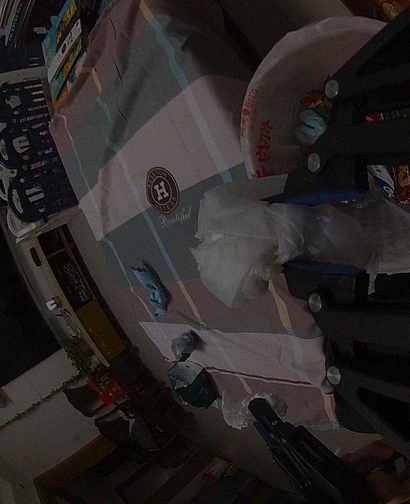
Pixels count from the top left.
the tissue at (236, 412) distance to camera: 21 cm.
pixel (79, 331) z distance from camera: 217 cm.
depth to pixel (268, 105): 25 cm.
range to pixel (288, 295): 33 cm.
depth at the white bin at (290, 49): 18 cm.
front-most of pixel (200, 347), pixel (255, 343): Pixel (255, 343).
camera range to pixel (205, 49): 26 cm.
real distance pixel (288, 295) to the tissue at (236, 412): 18 cm.
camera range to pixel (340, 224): 10 cm.
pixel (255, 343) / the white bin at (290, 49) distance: 46 cm.
